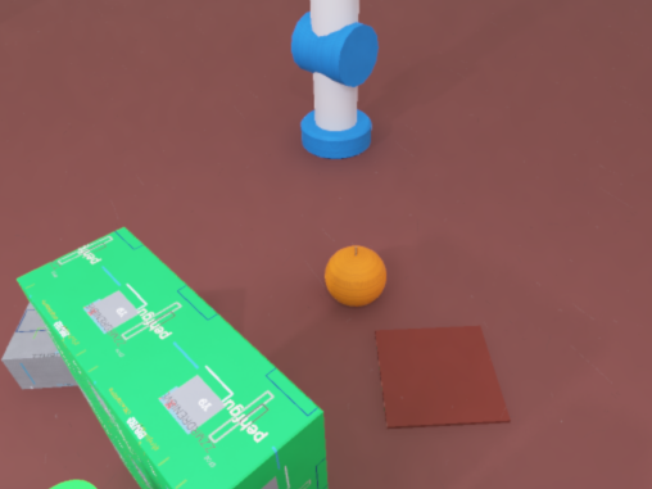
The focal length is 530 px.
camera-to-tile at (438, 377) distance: 47.0 centimeters.
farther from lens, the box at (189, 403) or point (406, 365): Point (406, 365).
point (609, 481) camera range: 39.8 centimeters.
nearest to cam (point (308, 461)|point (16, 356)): Point (308, 461).
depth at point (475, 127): 81.5 centimeters.
